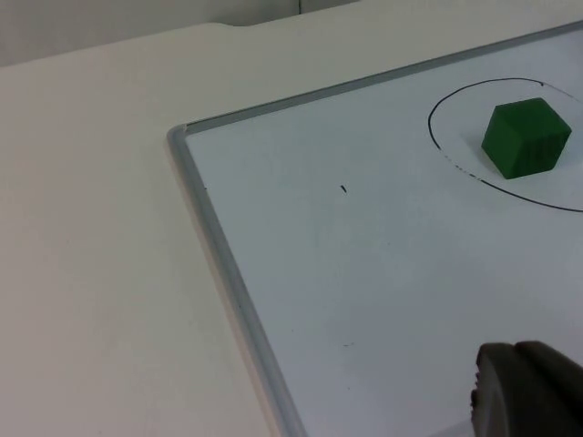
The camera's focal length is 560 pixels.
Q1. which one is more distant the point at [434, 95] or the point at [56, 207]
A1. point at [434, 95]

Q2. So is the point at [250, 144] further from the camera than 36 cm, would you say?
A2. Yes.

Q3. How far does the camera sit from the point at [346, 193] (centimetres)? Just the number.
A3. 52.1

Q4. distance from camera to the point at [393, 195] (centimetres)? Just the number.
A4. 51.9

